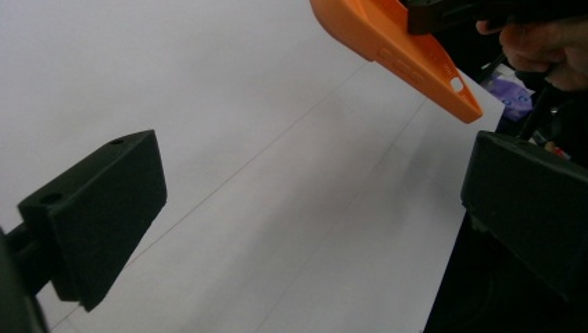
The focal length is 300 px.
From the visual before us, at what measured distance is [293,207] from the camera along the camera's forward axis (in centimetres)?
25.6

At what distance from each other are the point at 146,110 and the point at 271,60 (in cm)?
15.0

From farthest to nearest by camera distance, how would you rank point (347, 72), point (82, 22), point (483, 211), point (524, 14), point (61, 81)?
point (347, 72)
point (82, 22)
point (61, 81)
point (524, 14)
point (483, 211)

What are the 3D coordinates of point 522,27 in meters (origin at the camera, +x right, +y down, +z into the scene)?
(0.152, -0.092, 0.197)

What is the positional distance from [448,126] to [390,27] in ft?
0.81

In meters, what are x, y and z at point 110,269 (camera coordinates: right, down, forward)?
(-0.039, 0.022, 0.064)

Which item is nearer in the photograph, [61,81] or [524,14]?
[524,14]

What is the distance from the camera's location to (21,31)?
0.814 ft

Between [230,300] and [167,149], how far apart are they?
0.415 ft

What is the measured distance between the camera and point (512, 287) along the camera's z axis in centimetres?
29.9

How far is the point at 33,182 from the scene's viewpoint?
0.645 feet

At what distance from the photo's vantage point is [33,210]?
0.167ft

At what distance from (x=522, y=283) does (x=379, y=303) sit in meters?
0.18

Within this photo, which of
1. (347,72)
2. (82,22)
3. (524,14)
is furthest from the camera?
(347,72)

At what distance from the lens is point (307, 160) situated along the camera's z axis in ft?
0.94

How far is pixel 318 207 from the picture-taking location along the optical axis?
265 millimetres

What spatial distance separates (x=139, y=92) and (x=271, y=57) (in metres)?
0.15

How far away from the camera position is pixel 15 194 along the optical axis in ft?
0.62

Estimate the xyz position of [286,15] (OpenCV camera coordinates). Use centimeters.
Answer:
(-0.8, -19.8, 39.5)

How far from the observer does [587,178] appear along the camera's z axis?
0.06 metres

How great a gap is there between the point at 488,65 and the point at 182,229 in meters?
0.98

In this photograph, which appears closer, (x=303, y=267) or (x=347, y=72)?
(x=303, y=267)
